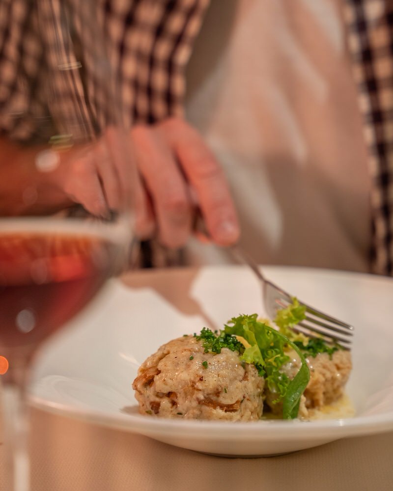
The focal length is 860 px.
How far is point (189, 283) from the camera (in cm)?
58.6
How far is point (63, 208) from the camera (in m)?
0.318
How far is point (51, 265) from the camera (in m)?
0.312
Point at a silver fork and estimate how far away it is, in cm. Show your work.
Position in the image: (313, 315)
Edge pixels: (231, 249), (350, 347)
Span in pixels = sqrt((350 - 231)^2 + (347 - 249)^2) = 154 px
Actual span: about 9.0 cm
Depth = focal length * actual span / span in pixels = 860 * 9.0 / 154 = 50.3 cm
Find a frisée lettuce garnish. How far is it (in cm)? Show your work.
Position in the image: (270, 350)
Edge pixels: (204, 328), (309, 373)
Span in pixels = sqrt((309 - 204)^2 + (373 - 328)^2) = 114 px
Actual span: about 5.9 cm
Depth = focal length * actual span / span in pixels = 860 * 5.9 / 114 = 44.5 cm
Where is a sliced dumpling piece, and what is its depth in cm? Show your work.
Position in the image: (198, 384)
Edge pixels: (137, 375), (261, 392)
Span in pixels = sqrt((261 - 137)^2 + (392 - 375)^2) = 125 px
Actual span: about 6.0 cm
Depth = focal length * actual span / span in pixels = 860 * 6.0 / 125 = 41.3 cm
